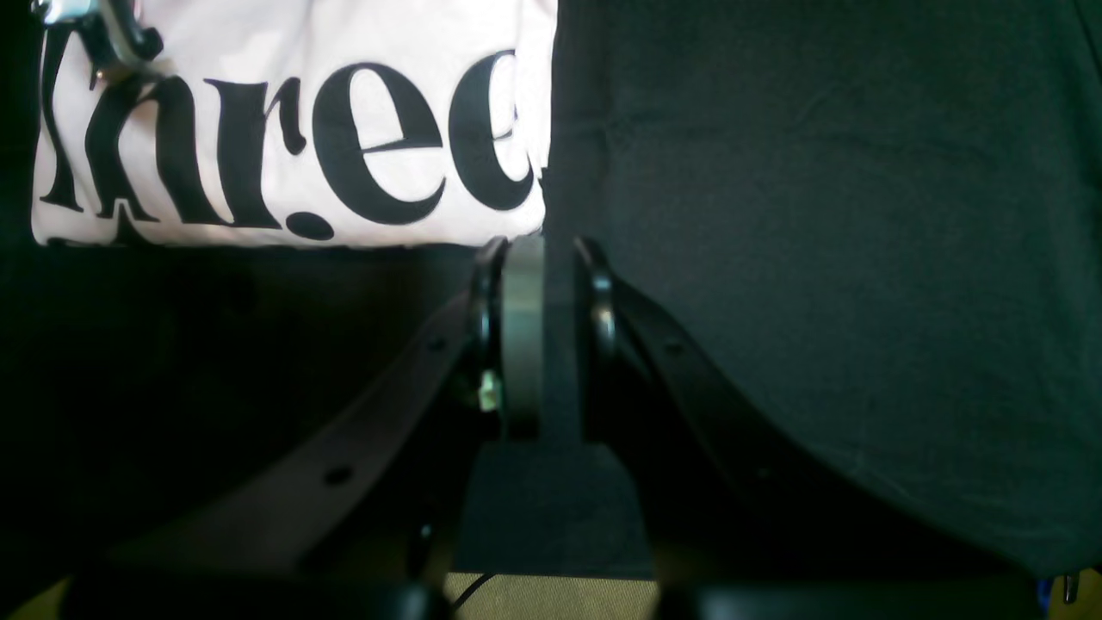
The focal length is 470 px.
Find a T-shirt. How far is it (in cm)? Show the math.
Position in the image: (284, 51)
Opposite edges: (38, 124), (549, 124)
Apparent span = 549 - 38 = 511 px
Real span ≈ 20.6 cm
Depth = focal length * real span / apparent span = 470 * 20.6 / 511 = 18.9 cm
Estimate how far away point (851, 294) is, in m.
0.226
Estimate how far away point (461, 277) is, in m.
0.213
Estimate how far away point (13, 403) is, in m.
0.209
